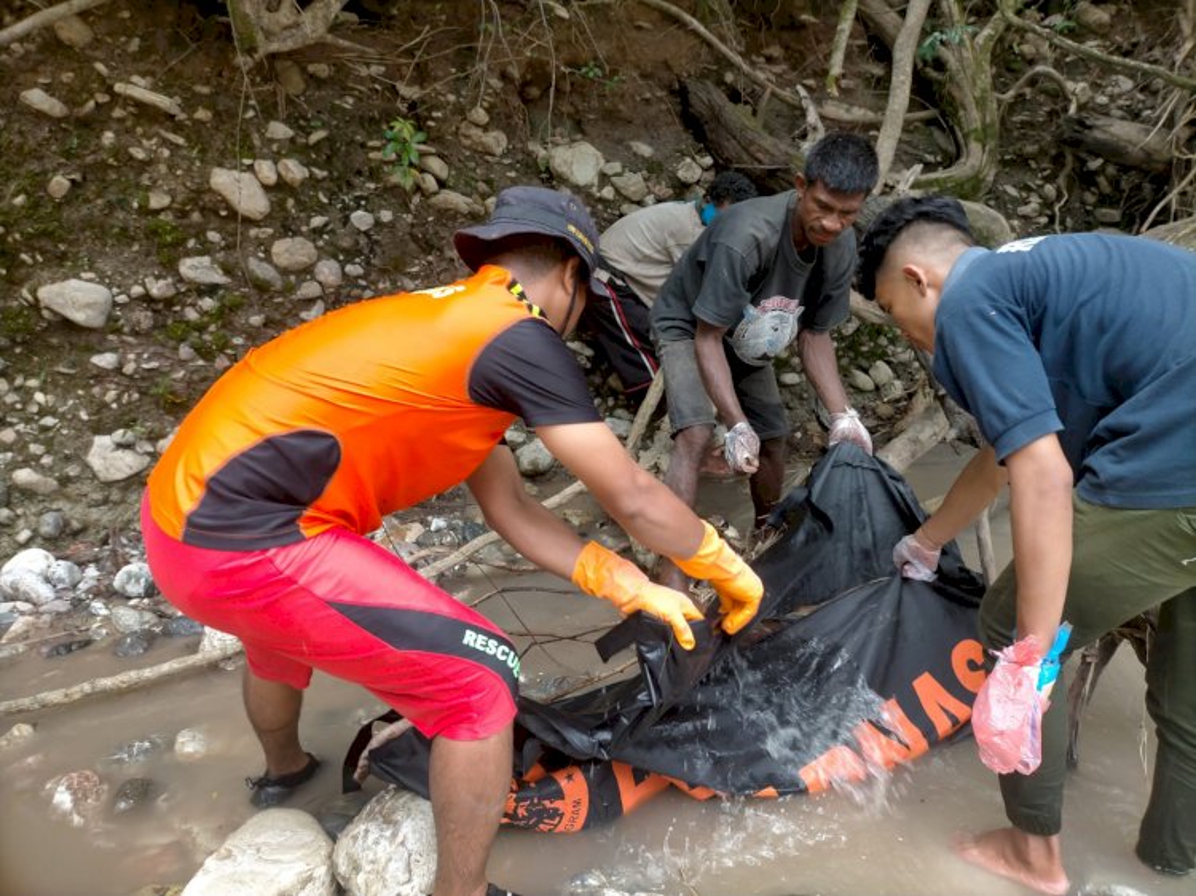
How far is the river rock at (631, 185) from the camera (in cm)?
404.7
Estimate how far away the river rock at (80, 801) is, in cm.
181.9
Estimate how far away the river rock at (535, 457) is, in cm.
329.9
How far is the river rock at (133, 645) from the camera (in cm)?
234.2
